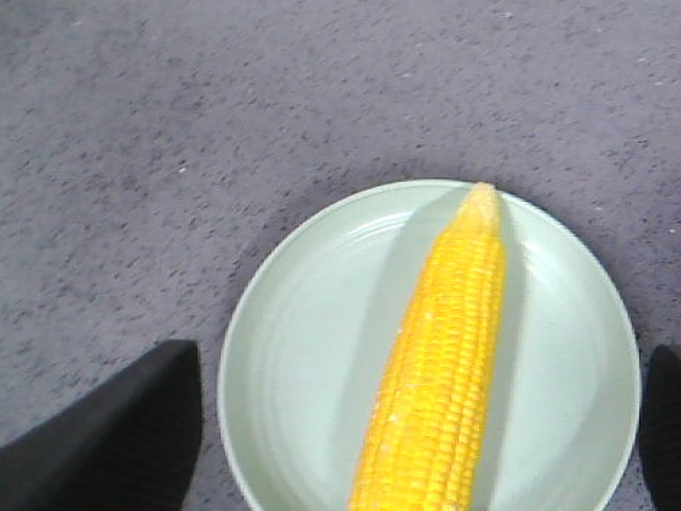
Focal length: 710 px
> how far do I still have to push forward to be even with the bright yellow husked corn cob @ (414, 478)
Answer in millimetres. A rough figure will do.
About 132 millimetres
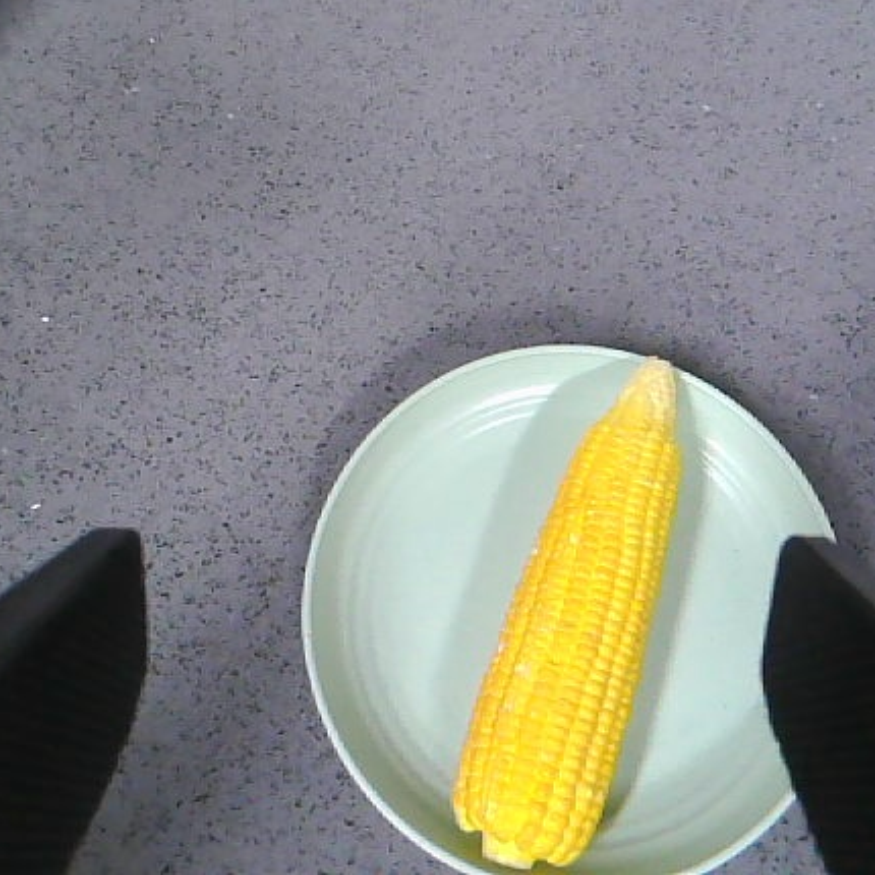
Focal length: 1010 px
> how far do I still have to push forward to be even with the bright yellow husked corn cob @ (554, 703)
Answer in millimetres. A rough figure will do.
About 165 millimetres
